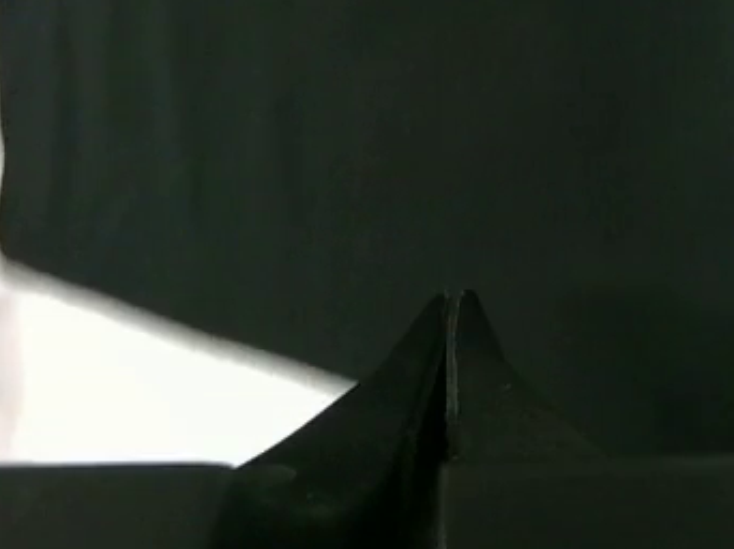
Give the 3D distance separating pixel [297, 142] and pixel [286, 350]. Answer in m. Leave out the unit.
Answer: 0.076
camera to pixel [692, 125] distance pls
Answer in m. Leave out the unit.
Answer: 0.179
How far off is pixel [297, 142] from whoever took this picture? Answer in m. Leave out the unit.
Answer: 0.286
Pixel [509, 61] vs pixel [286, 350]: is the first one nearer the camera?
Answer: yes
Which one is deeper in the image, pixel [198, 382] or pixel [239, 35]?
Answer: pixel [198, 382]
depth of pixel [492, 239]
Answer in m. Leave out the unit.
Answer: 0.229
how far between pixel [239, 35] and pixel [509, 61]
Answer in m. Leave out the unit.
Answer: 0.122
